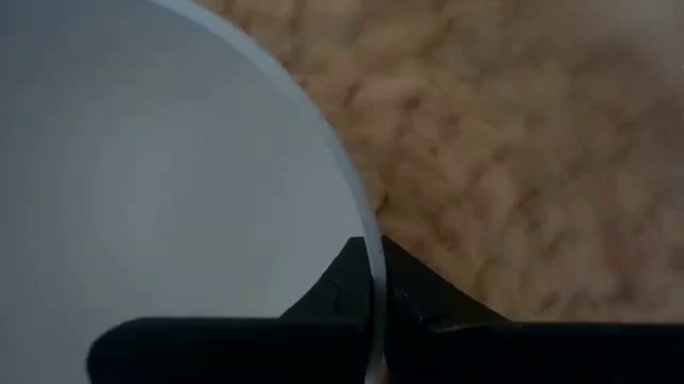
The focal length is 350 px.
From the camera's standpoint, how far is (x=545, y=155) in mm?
154

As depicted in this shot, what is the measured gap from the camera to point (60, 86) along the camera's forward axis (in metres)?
0.111

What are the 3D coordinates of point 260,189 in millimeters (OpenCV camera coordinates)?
(-27, -2, 113)

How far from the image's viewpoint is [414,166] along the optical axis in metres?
0.161

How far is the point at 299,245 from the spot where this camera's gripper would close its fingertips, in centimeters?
2.5

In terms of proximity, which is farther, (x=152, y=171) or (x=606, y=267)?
(x=606, y=267)

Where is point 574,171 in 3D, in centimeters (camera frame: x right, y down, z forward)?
(10.2, -1.1, 15.3)

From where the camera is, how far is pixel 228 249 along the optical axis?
0.121 m

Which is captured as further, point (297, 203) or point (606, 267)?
point (606, 267)

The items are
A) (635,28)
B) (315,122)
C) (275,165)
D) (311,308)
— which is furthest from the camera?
(635,28)

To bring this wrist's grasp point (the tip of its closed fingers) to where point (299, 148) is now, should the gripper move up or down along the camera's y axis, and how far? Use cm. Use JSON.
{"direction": "up", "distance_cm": 3.3}

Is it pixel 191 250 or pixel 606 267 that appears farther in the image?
pixel 606 267

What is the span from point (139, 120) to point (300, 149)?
0.188ft

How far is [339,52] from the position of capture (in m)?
0.162

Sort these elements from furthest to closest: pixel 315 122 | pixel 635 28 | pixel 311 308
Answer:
pixel 635 28 → pixel 315 122 → pixel 311 308

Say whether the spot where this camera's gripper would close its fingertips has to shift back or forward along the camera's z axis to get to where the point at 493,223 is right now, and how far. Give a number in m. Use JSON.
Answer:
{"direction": "forward", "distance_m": 0.048}

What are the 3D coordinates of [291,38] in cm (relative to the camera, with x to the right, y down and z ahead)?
(-2.5, -7.5, 16.5)

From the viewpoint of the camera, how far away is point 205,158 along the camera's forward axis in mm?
115

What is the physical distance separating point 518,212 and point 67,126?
180 millimetres

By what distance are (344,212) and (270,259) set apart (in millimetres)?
33

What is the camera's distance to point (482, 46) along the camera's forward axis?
155 millimetres

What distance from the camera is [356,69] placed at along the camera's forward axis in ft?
0.531

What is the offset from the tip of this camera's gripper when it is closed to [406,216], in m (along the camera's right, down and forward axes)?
(0.019, -0.009, 0.053)

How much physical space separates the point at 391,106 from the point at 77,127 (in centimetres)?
12.2

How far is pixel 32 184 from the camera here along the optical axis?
11.9 centimetres

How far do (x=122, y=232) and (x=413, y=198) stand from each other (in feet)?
0.390
